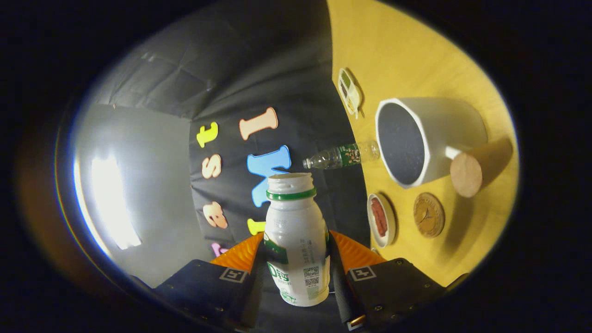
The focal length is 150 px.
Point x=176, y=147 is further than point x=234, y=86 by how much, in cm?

20.9 cm.

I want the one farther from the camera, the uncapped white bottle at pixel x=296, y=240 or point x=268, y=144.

Point x=268, y=144.

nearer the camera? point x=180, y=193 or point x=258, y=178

Point x=258, y=178.

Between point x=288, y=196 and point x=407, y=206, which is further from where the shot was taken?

Point x=407, y=206.

